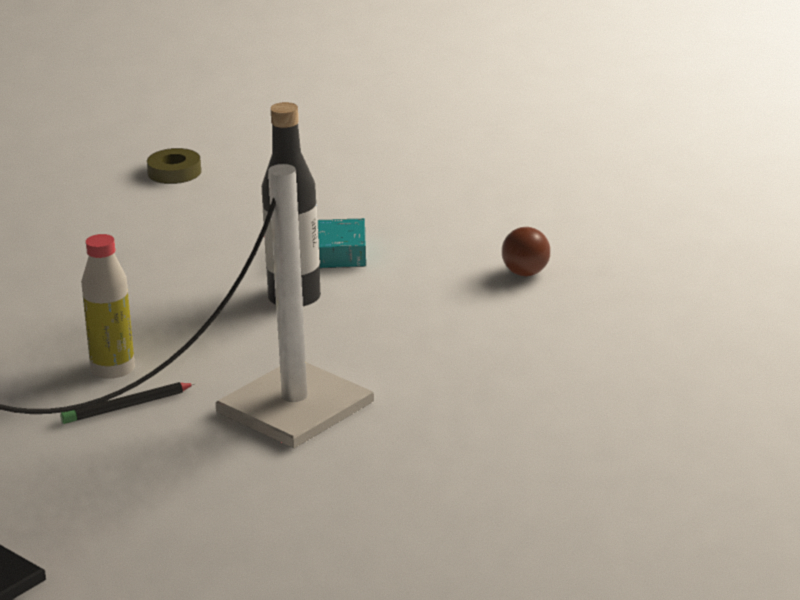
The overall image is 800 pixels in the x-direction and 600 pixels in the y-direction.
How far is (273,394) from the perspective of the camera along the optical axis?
2.292 meters

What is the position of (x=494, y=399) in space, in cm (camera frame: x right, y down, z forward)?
(9.8, 10.3, 230.1)

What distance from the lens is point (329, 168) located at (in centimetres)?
281.4

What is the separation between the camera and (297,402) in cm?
227.7

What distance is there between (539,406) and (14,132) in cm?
98.3

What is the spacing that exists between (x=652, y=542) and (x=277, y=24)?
4.644 ft

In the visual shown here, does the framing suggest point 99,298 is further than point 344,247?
No

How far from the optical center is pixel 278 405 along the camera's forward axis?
7.456 ft

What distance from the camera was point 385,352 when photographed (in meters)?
2.394

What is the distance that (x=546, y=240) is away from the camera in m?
2.522

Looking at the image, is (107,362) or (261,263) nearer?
(107,362)

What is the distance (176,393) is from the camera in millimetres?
2321

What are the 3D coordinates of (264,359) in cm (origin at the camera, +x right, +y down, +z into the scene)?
(-14.6, 6.4, 238.7)

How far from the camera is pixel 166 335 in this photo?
2.440 metres

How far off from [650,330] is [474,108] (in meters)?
0.644

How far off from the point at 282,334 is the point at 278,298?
0.133ft

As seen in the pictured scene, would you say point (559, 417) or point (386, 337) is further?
point (386, 337)
